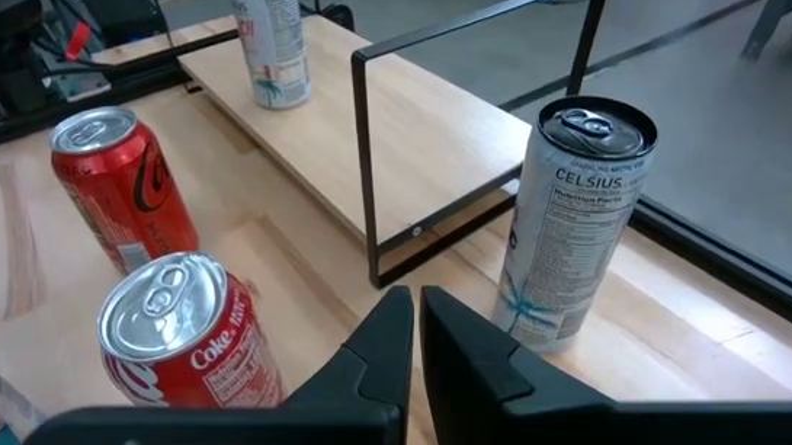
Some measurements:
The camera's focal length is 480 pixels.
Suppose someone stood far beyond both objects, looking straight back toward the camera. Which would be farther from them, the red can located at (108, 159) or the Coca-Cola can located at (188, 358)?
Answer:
the Coca-Cola can
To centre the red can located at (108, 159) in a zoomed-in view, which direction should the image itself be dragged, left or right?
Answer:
right
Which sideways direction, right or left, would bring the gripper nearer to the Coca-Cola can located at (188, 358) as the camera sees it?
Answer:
left
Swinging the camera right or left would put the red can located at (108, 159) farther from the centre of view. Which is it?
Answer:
right
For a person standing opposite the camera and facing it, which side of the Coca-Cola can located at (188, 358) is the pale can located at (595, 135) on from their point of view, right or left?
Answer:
left
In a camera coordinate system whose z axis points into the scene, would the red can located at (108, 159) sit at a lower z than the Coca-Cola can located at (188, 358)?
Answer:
no
